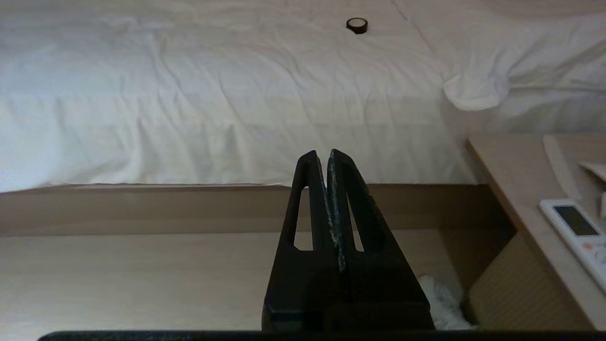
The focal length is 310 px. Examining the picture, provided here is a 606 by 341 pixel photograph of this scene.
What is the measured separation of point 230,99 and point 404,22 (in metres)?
0.513

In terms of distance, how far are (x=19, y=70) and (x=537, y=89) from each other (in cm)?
98.1

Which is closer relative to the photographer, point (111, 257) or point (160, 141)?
point (160, 141)

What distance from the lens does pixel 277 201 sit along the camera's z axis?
867 mm

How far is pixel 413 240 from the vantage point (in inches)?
37.73

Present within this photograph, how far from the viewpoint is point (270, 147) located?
0.631 metres

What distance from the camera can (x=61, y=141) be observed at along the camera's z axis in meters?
0.618

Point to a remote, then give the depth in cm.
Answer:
(575, 227), 41.9 cm

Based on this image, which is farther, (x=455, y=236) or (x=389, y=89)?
(x=455, y=236)

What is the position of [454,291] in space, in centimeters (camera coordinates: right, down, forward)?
(42.2, 33.3, 84.8)

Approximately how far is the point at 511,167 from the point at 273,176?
0.454m

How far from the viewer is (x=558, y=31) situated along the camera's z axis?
502 millimetres

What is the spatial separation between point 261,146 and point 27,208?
0.753 metres

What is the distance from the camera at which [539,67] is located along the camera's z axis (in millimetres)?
517

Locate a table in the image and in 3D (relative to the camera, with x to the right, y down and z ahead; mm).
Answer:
[513, 175], at (348, 5, 501)

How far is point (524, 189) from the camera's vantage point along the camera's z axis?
0.478 m

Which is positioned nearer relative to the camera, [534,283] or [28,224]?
[534,283]

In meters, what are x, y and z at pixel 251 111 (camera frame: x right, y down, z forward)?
(-0.100, -0.119, 0.591)

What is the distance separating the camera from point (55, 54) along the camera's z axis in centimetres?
62.2
